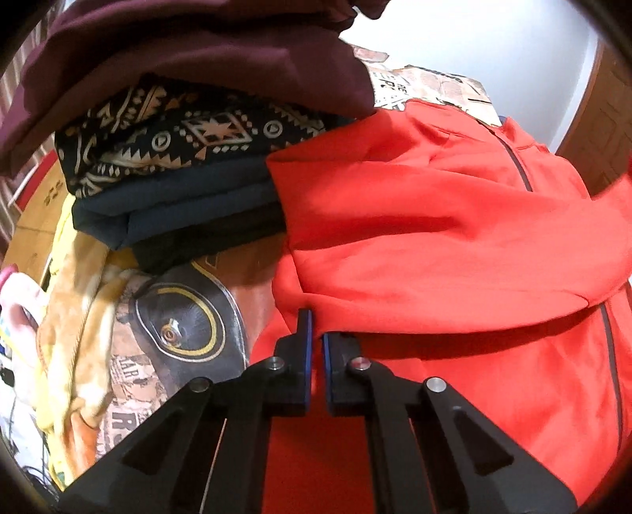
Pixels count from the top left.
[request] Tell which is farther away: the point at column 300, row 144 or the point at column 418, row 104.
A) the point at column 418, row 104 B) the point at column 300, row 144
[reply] A)
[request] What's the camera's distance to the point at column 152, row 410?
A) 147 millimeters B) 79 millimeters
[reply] A)
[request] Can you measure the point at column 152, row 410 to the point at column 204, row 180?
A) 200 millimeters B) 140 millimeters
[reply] A)
